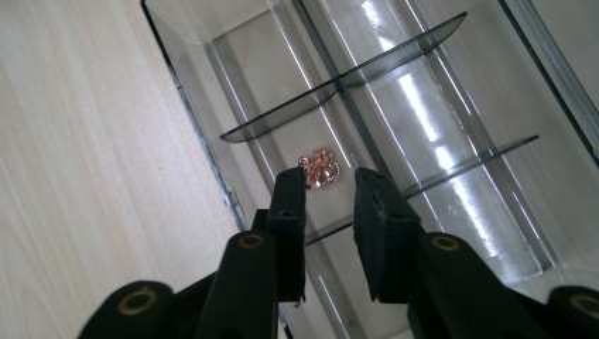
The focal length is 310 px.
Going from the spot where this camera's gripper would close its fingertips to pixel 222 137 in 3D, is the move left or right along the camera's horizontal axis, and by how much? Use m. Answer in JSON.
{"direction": "left", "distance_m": 0.043}

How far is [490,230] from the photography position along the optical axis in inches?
5.73

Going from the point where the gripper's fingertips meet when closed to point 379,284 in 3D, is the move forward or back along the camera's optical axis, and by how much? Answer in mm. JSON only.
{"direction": "back", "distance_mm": 33}

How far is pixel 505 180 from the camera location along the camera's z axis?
5.74 inches

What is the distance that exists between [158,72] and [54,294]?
0.138 metres

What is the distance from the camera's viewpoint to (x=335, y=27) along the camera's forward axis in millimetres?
160

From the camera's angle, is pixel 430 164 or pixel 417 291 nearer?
pixel 417 291

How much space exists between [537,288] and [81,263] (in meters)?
0.235

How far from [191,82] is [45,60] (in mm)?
94

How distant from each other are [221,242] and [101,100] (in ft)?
0.353

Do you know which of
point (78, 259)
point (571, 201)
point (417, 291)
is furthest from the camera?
point (78, 259)

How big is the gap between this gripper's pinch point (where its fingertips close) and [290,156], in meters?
0.051

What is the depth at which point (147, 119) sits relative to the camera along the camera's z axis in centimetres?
17.1

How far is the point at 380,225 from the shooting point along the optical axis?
0.077m

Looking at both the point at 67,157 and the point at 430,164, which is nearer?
the point at 430,164

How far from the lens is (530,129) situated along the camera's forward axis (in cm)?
14.6

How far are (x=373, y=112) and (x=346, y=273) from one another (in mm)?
82

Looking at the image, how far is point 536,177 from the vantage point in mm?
144

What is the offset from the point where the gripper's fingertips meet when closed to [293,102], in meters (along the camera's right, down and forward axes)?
(-0.011, -0.036, 0.025)

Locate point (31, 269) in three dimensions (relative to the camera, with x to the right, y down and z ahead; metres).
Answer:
(-0.153, 0.057, 0.175)

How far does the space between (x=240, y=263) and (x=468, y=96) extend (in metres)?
0.141

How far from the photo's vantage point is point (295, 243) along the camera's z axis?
7.7 cm

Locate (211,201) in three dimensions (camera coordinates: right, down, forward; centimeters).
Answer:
(-4.7, 1.7, 16.4)

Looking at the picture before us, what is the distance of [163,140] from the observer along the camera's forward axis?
169 mm

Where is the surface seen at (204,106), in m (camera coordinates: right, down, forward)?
(-0.052, -0.034, 0.167)

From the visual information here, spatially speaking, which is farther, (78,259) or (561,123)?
(78,259)

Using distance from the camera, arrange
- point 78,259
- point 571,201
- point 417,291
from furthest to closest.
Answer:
point 78,259 > point 571,201 > point 417,291
